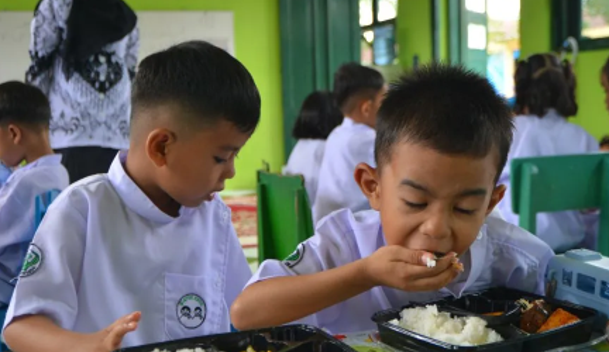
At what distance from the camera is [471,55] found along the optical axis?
8176 millimetres

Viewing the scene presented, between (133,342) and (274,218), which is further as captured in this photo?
(274,218)

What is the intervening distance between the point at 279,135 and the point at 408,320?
22.6 ft

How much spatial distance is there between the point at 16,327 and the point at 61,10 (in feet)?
6.80

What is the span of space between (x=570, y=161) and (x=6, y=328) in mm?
1771

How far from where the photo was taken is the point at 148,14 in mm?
7267

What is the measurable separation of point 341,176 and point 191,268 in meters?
1.82

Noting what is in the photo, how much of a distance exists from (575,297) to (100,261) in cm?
83

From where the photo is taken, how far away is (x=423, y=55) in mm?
8396

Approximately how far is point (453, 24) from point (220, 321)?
730 centimetres

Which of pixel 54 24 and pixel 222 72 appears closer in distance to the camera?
pixel 222 72

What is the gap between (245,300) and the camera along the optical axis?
3.70 feet

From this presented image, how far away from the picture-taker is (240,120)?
1.32 meters

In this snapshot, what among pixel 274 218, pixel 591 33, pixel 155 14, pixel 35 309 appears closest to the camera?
pixel 35 309

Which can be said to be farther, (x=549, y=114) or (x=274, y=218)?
(x=549, y=114)

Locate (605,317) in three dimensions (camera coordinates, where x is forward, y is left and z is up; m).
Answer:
(1.01, -0.44, -0.21)

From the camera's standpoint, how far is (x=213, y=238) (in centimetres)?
149

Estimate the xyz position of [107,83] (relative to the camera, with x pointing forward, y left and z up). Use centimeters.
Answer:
(301, 85, 40)

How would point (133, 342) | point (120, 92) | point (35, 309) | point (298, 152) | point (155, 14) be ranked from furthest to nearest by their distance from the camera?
point (155, 14) → point (298, 152) → point (120, 92) → point (133, 342) → point (35, 309)

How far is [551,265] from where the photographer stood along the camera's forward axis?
1.15m

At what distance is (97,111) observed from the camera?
118 inches

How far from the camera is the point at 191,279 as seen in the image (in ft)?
4.61

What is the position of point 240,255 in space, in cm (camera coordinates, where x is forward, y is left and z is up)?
(155, 14, -18)
